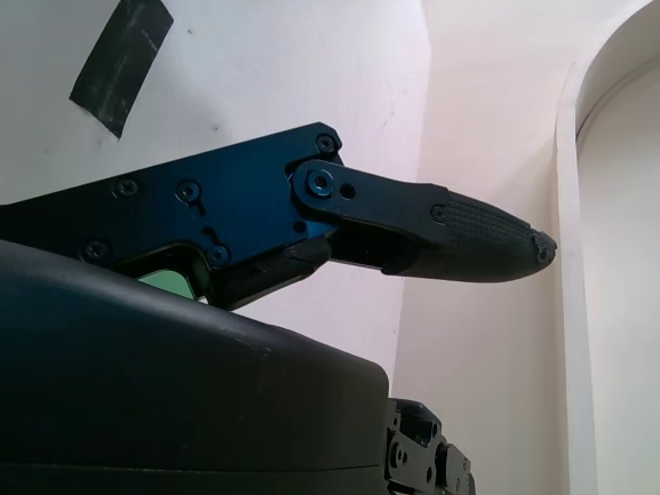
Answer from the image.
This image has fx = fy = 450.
> Compute the depth of the spot at (187, 8) in camera coordinates.
A) 3.4 inches
B) 10.8 inches
C) 19.2 inches
D) 6.0 inches
B)
> Which sits closer to the camera, the spot at (423, 81) or the spot at (236, 185), in this frame?
A) the spot at (423, 81)
B) the spot at (236, 185)
B)
> Of the spot at (203, 181) and the spot at (501, 160), which is a longer way from the camera?
A) the spot at (203, 181)
B) the spot at (501, 160)
B)
> Does the camera see the spot at (579, 5) from a shorter distance than the spot at (251, 78)?
A) No
B) Yes
A)
> Distance from the spot at (501, 160) to the spot at (251, 78)?
A) 10.6 inches
B) 23.0 inches
C) 49.8 inches
B)
> Judging from the image, how far is the spot at (423, 81) from the spot at (579, 5)?
A) 6.4 inches
B) 24.5 inches
C) 12.5 inches
C)
